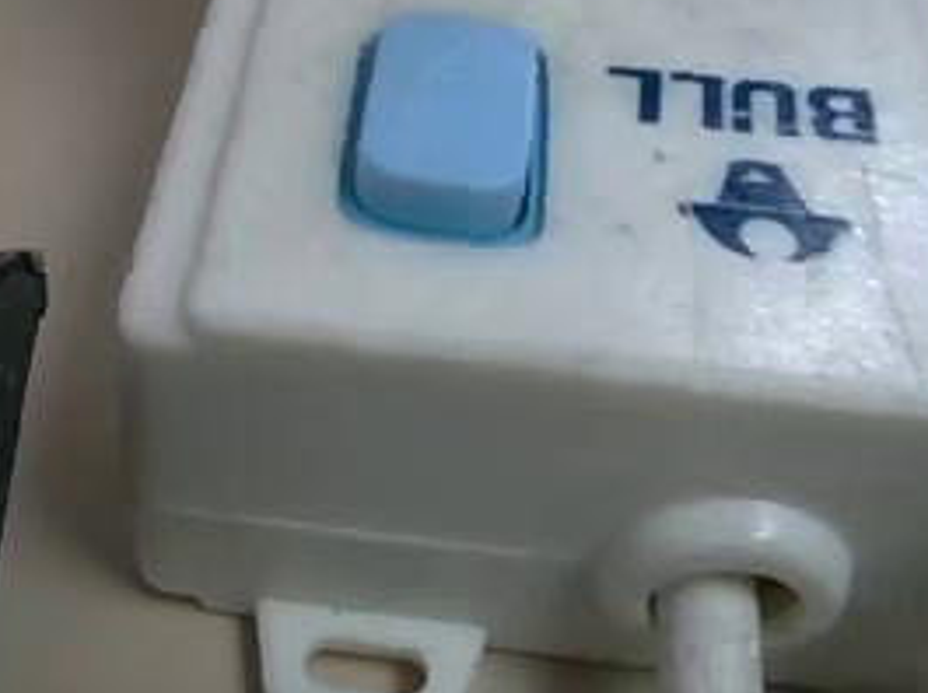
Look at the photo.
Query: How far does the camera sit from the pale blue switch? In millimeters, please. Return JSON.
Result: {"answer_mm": 85}
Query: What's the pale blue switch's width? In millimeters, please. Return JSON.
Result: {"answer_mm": 11}
